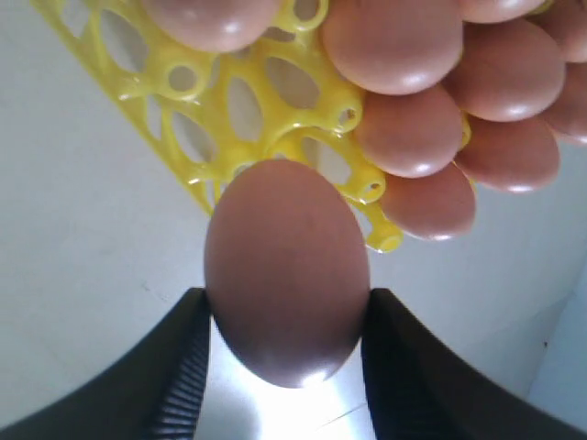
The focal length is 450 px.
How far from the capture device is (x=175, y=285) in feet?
0.924

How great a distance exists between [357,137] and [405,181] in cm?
3.8

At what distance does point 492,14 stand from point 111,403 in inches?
6.66

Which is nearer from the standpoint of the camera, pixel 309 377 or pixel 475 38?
pixel 309 377

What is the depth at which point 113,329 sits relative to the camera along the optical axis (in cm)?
28.4

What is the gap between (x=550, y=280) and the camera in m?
0.497

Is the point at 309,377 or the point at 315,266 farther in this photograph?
the point at 315,266

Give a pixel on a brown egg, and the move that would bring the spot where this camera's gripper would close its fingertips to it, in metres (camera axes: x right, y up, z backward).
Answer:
[286, 258], offset (-0.001, 0.019, 0.018)

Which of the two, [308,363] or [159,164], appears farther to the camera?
[159,164]

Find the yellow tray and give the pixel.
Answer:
(230, 110)

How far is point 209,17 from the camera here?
0.401ft

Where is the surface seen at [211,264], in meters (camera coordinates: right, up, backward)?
(-0.020, -0.016, -0.111)

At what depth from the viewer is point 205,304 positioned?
0.114 meters

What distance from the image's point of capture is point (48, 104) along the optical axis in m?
0.189

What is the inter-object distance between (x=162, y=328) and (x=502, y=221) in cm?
34.7

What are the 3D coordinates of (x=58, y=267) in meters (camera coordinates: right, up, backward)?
(-0.123, -0.035, -0.240)

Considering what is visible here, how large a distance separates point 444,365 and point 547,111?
0.611 ft

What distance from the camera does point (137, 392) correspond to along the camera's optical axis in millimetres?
73

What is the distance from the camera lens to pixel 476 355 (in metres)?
0.543
